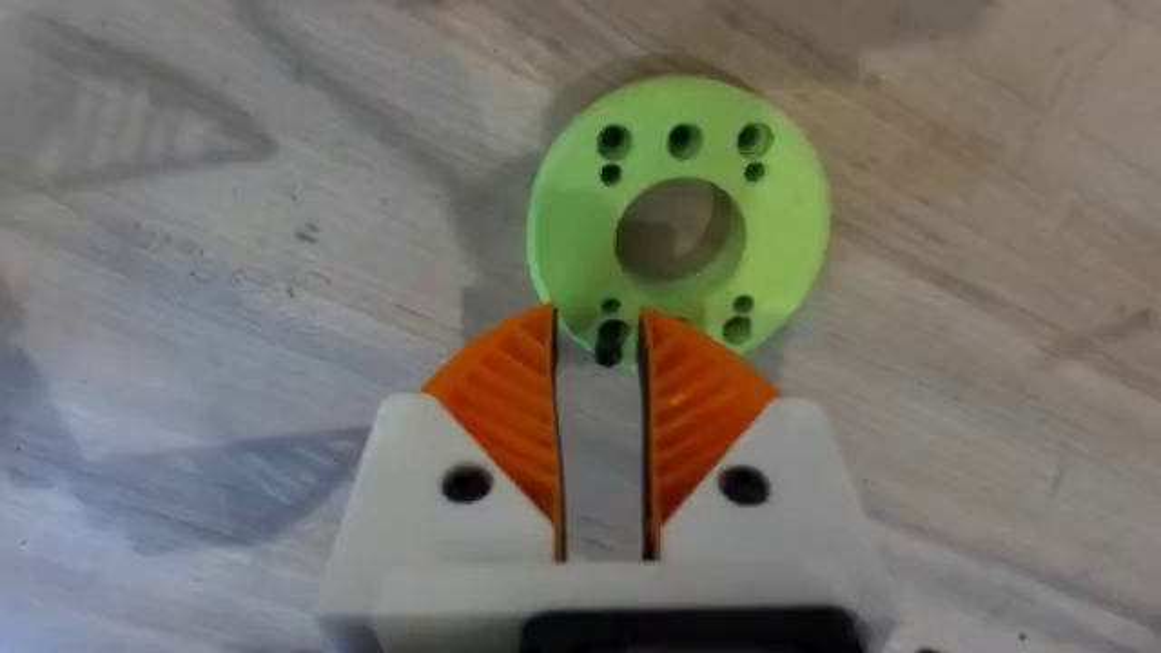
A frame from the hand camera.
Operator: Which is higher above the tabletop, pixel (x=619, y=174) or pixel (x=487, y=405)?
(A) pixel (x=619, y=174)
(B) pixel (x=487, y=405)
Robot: B
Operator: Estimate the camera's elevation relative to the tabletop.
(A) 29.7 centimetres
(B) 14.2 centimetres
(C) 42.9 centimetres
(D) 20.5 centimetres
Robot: D
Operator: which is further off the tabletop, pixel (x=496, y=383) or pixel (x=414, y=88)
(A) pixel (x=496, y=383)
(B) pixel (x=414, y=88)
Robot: A
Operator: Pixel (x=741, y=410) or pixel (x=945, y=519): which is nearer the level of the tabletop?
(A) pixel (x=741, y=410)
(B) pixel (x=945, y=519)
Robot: B
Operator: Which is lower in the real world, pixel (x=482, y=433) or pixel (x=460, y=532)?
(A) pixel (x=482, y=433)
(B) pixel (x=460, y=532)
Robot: A
